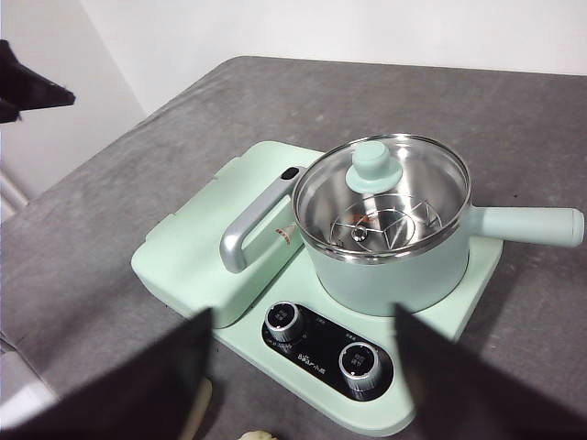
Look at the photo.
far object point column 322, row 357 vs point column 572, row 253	point column 572, row 253
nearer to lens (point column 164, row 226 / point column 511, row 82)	point column 164, row 226
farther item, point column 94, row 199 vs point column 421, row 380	point column 94, row 199
